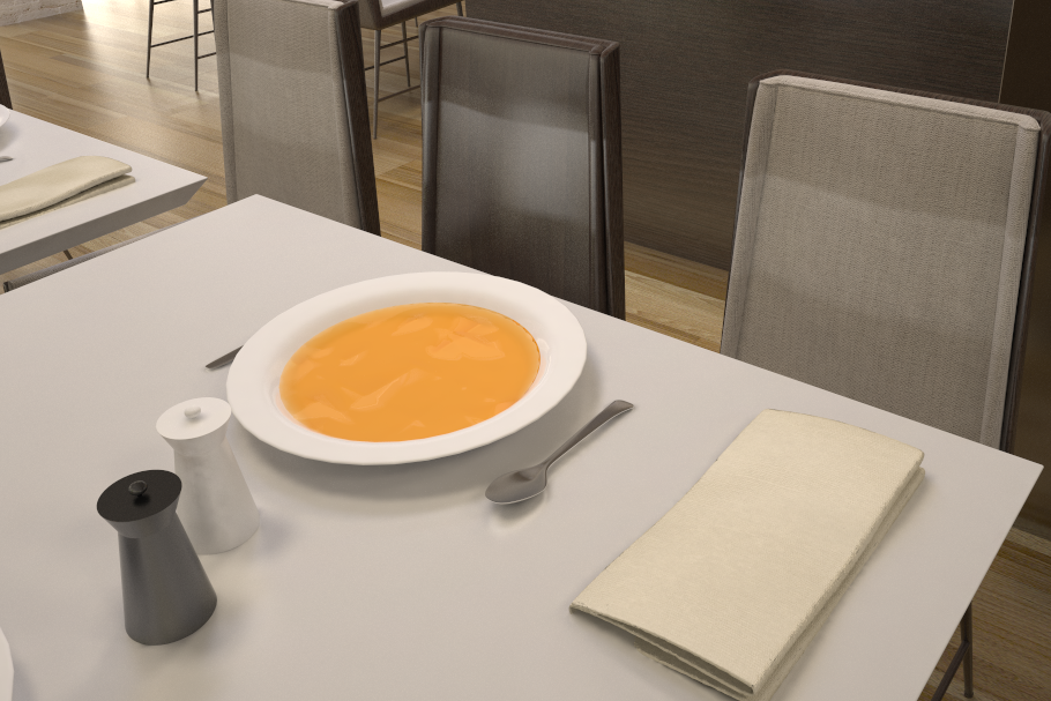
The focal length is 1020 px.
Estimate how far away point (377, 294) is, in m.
0.920
